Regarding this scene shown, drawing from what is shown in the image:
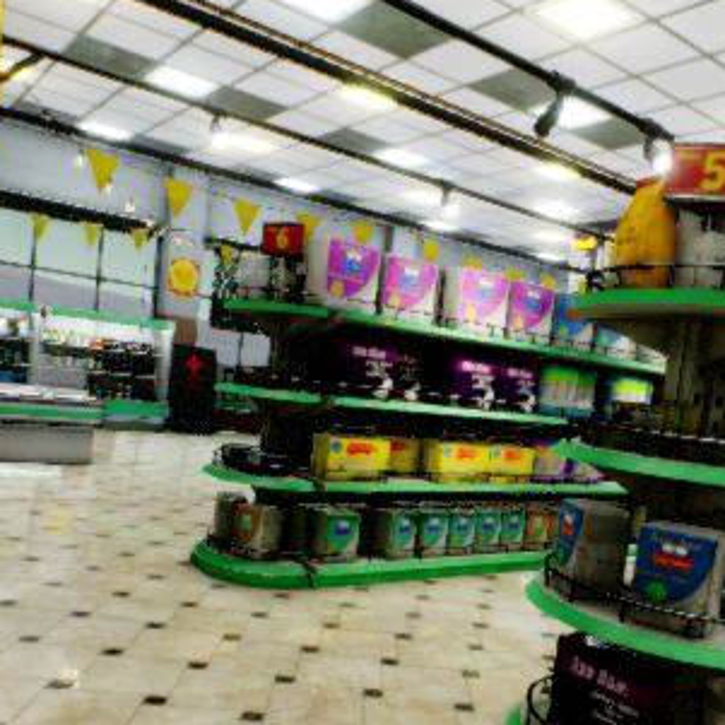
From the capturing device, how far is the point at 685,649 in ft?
7.87

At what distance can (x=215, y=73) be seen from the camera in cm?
1035

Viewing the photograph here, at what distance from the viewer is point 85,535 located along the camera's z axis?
6.25 meters

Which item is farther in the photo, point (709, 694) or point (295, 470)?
point (295, 470)

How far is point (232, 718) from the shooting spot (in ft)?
10.5

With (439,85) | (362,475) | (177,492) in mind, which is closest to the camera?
(362,475)

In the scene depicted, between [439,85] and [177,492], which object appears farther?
[439,85]

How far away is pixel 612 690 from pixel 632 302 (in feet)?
4.69

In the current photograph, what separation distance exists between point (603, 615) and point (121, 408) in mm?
12873

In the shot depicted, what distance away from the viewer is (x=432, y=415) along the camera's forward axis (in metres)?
6.51

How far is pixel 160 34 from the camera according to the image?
30.9ft

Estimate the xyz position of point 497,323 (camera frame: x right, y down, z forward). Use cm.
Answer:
(110, -27, 613)

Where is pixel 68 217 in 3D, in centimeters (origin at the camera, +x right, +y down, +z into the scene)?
(-510, -242, 1477)

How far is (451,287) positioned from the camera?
238 inches

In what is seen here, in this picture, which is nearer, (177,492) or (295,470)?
(295,470)

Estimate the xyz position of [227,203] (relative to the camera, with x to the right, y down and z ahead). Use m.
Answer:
(-2.60, -3.06, 16.46)

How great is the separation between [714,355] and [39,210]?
1380 cm

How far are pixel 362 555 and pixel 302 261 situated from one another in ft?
7.35

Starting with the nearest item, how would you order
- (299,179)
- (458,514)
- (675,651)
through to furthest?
1. (675,651)
2. (458,514)
3. (299,179)

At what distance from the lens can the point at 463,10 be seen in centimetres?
765

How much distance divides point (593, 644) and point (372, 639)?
179 cm

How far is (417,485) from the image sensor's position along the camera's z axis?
5.72 metres

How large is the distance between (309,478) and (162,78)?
7263 millimetres
